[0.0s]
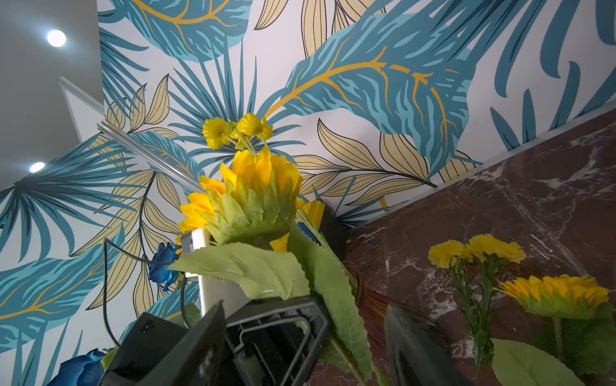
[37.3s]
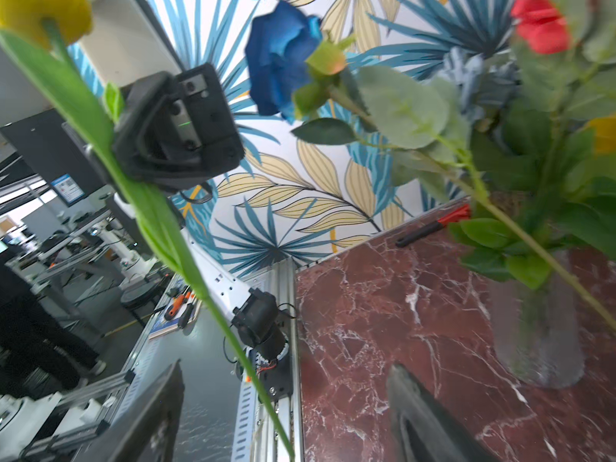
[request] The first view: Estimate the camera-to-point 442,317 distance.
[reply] 40 centimetres.
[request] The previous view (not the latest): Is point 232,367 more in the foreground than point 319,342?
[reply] No.
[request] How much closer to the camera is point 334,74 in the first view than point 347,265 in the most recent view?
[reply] 20 centimetres.
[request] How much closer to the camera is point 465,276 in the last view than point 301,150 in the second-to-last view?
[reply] 14 centimetres.
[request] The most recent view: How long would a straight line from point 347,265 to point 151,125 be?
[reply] 62 centimetres.
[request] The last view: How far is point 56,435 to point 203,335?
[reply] 43 centimetres.
